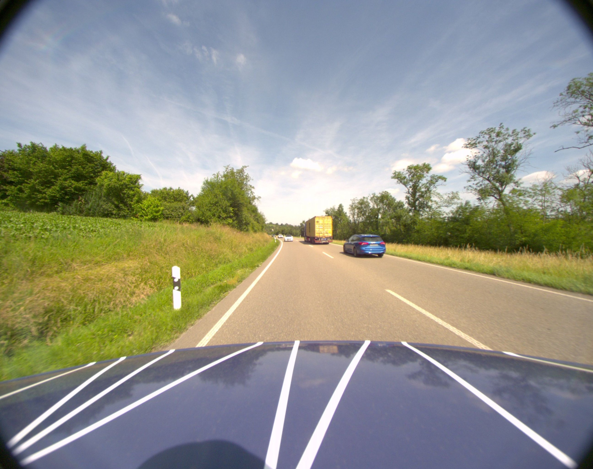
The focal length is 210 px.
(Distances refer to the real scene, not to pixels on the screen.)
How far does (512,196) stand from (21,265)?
44746 mm

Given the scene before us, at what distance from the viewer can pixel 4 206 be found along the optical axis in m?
18.7

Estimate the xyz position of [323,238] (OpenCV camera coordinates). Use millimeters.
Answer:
(3529, 276, 28924)

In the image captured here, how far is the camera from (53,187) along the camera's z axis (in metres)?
20.8

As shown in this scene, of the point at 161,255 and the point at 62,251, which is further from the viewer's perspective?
the point at 161,255

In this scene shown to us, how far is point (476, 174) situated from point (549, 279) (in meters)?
31.1

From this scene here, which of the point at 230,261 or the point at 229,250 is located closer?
the point at 230,261

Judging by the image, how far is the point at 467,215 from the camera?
1465 inches

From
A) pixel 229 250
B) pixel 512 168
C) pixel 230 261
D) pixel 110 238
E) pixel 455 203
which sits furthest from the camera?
pixel 455 203

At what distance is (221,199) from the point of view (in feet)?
79.6

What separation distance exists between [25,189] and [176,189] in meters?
22.9

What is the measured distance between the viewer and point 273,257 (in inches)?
597

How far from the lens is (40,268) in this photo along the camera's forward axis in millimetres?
5335

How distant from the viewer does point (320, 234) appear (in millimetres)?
27167

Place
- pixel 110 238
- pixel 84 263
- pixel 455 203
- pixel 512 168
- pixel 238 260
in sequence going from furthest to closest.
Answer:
pixel 455 203, pixel 512 168, pixel 238 260, pixel 110 238, pixel 84 263

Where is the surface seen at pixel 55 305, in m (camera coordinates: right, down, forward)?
(-4.87, 1.37, 4.19)

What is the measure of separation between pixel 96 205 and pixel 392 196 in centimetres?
6446

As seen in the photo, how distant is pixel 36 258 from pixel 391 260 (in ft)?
45.2

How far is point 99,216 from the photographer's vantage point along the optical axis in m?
20.4

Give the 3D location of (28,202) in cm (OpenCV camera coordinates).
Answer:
(-2457, -311, 1900)

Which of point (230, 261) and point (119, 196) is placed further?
point (119, 196)

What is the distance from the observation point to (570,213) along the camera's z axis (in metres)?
33.1

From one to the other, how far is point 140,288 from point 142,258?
101 inches
